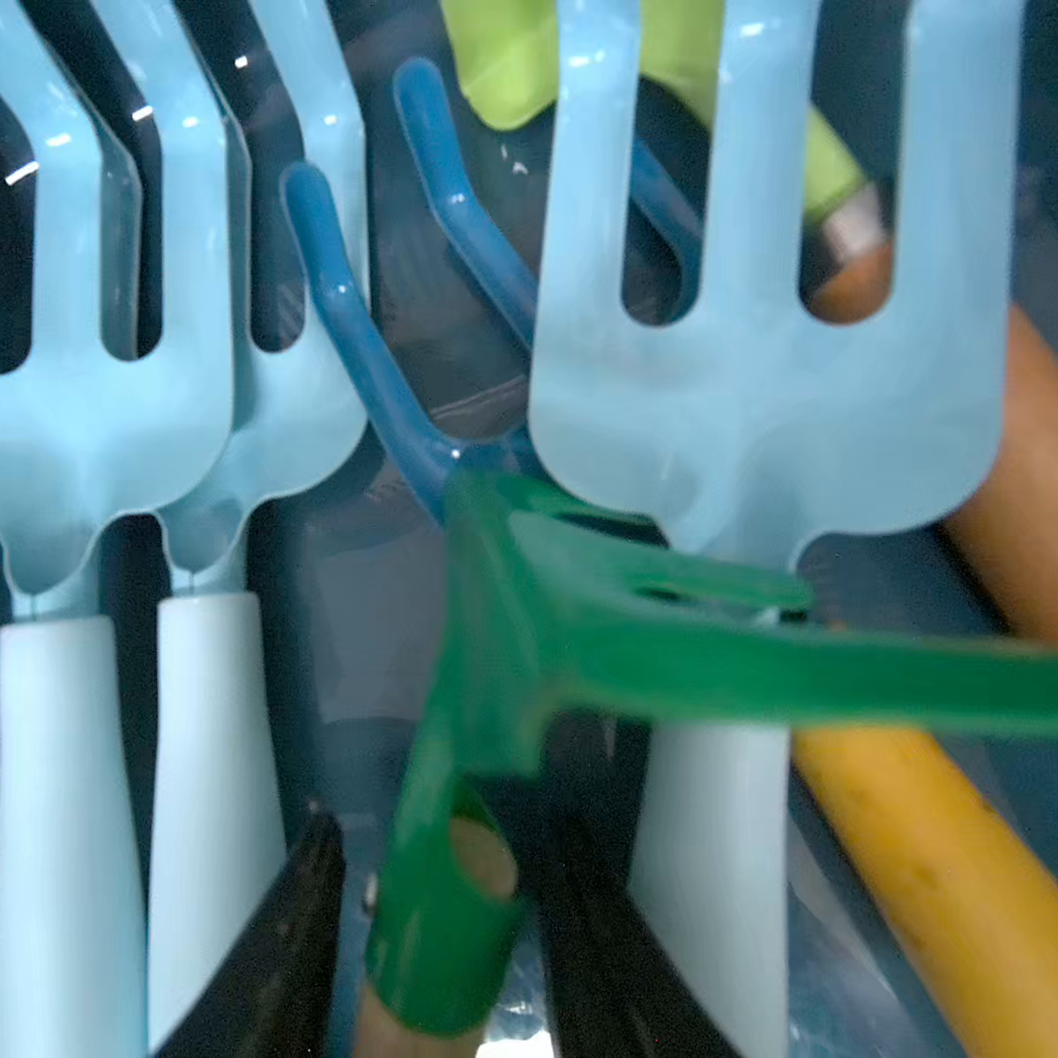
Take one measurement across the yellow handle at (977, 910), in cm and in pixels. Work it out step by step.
True size ≈ 2.1 cm
Edge pixels: (912, 963), (1039, 860)
Size in pixels = √((1039 - 912)² + (963 - 860)²) = 164 px
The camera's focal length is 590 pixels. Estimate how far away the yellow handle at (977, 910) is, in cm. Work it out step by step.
Distance from the camera = focal length × true size / size in pixels = 590 × 2.1 / 164 = 7.6 cm
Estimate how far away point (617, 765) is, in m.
0.10
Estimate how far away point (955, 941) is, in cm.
8.0
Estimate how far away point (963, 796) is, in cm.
8.2
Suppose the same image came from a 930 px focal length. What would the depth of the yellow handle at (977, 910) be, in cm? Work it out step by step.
Distance from the camera = focal length × true size / size in pixels = 930 × 2.1 / 164 = 11.9 cm
